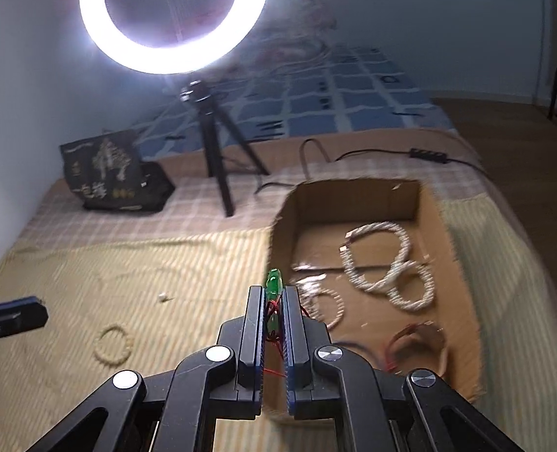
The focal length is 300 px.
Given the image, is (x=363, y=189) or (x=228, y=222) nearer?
(x=363, y=189)

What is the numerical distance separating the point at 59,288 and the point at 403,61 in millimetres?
1742

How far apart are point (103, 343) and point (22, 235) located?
1.530 feet

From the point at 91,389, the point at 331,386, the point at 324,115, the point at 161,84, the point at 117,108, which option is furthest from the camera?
the point at 161,84

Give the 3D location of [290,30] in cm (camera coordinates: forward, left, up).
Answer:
(92.2, -4.5, 70.2)

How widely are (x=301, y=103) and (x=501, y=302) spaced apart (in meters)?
0.702

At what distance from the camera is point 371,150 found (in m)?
0.512

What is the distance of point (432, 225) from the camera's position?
0.300m

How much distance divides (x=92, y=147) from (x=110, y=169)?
0.201 feet

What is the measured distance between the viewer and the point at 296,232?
377 millimetres

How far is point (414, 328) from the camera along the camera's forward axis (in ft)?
0.763

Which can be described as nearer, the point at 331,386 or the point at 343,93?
the point at 331,386

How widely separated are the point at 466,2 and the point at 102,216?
1.876 metres

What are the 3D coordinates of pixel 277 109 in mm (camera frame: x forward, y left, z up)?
(784, 3, 319)

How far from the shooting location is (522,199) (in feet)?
2.632

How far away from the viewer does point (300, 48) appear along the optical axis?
981 mm

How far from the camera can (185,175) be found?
56.2 cm

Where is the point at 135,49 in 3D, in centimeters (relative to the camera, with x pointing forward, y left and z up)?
(32.9, 19.6, 24.2)

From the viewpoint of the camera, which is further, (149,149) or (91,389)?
(149,149)

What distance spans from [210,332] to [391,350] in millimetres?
184

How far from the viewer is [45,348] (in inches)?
11.82

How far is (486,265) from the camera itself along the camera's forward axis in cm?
28.7

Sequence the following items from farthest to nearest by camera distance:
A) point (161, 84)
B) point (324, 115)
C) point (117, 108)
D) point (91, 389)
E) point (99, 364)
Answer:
point (161, 84), point (117, 108), point (324, 115), point (99, 364), point (91, 389)
